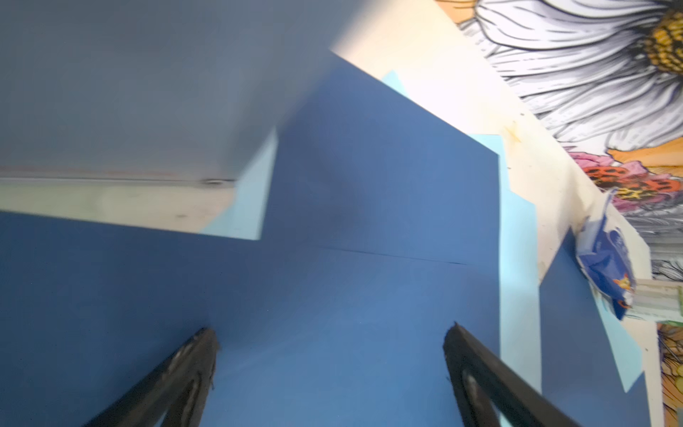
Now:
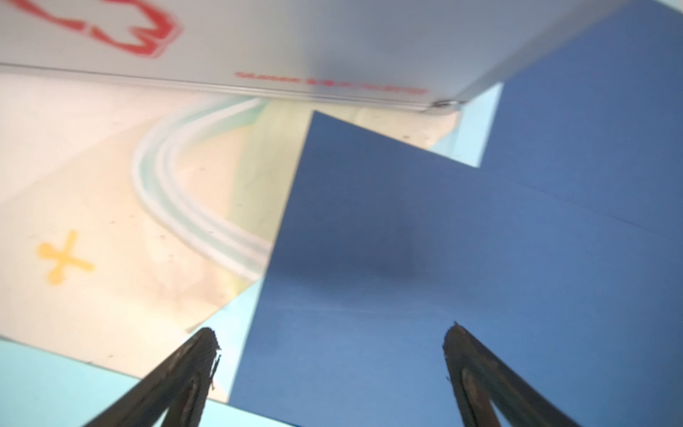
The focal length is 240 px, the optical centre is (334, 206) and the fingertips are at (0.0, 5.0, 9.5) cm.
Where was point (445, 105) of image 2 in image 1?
[217, 183]
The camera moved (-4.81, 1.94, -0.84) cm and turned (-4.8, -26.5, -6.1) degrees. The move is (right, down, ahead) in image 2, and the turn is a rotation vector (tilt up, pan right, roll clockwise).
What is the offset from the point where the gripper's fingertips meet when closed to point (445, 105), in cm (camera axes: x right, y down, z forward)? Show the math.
In image 1: (217, 183)
Lens distortion: small
Without the rotation = (217, 183) rotated by (4.8, 26.5, 6.1) degrees = (339, 160)
Parallax in x = 339 - 445 = -106 px
Pixels from centre = 339 - 334 = 5 px
Depth = (focal length * move right - pixels from centre * move ahead) / parallax = (240 * (-4.81) - 5 * (-0.84)) / (-106) = (-1154.4 - (-4.2)) / (-106) = -1150.2 / (-106) = 10.9 cm
Right of the camera ~ 5.0 cm
Down from the camera ~ -4.3 cm
Offset = (right, down, depth) - fingertips = (5.0, -4.3, 10.9) - (0.0, 5.0, 9.5) = (5.0, -9.3, 1.4) cm
Would closing now pinch that exact spot? no
